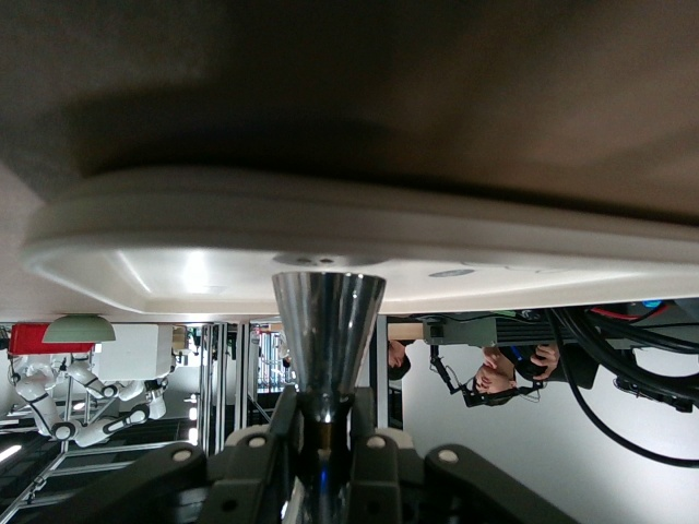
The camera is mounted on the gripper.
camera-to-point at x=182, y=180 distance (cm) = 6
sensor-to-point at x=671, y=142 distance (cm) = 7
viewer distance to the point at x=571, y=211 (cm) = 9
